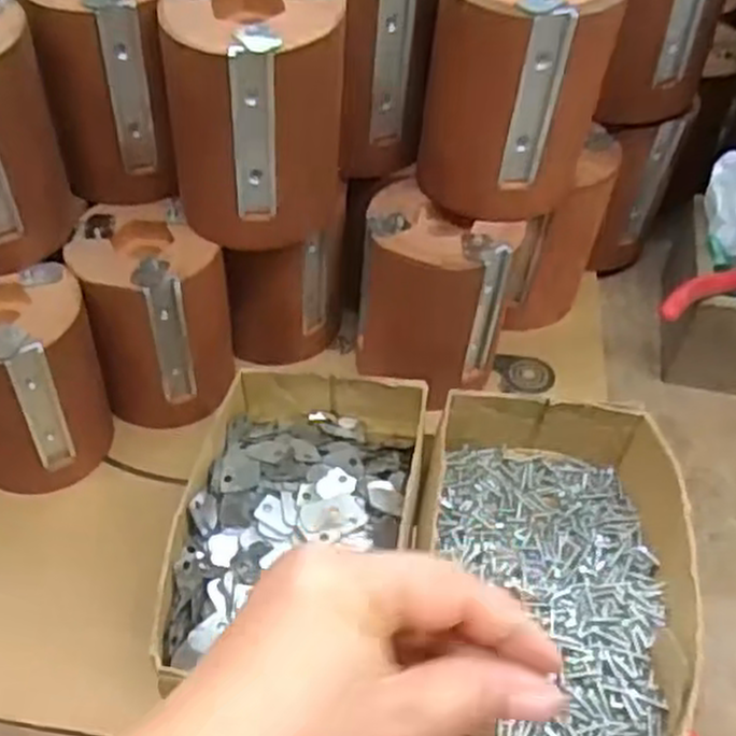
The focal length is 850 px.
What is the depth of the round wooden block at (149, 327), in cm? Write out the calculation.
Edges: (122, 205), (192, 424)
True size ~ 12.3 cm
Size in pixels = sqrt((192 - 122)**2 + (424 - 205)**2) = 230 px
Depth = focal length * true size / size in pixels = 850 * 12.3 / 230 = 45.5 cm
